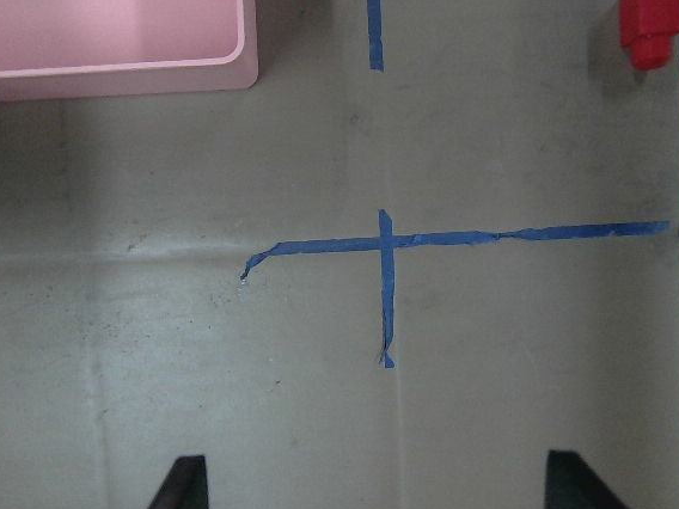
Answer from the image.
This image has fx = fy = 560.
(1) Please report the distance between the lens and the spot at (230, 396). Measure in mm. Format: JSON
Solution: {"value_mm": 459}
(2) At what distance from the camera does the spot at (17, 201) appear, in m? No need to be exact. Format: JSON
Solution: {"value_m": 0.45}
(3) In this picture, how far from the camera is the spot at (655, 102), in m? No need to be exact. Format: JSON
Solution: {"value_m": 0.43}
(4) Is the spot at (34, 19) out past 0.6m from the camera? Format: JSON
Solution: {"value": false}
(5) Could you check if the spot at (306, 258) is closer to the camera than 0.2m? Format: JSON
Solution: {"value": false}
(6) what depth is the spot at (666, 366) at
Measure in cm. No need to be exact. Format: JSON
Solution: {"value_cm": 45}
